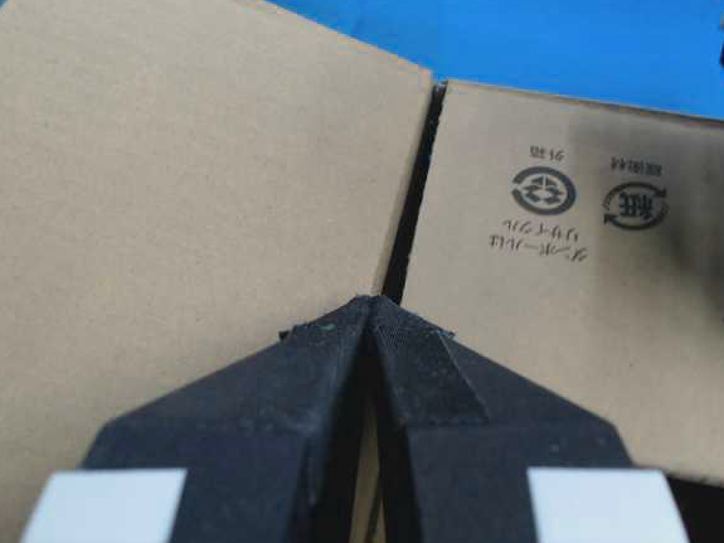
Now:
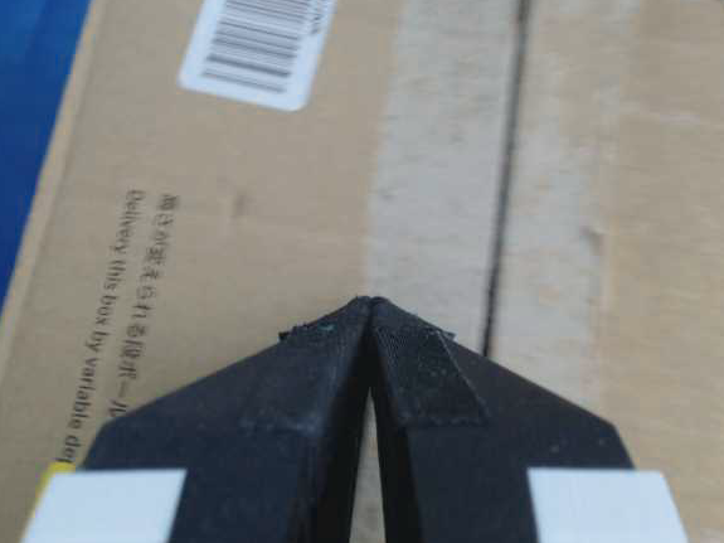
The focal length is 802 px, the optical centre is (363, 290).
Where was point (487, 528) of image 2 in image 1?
on the gripper
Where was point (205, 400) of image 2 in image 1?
on the gripper
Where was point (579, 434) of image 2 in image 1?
on the gripper
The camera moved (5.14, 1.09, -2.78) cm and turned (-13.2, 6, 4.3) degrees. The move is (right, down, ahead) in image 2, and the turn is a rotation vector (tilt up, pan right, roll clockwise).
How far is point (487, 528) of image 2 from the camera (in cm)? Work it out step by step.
Match in image 1: it moves with the camera, so can't triangulate
Depth by eye: about 6.5 cm
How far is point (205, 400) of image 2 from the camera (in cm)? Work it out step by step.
Match in image 1: it moves with the camera, so can't triangulate
Depth by eye: about 8.6 cm
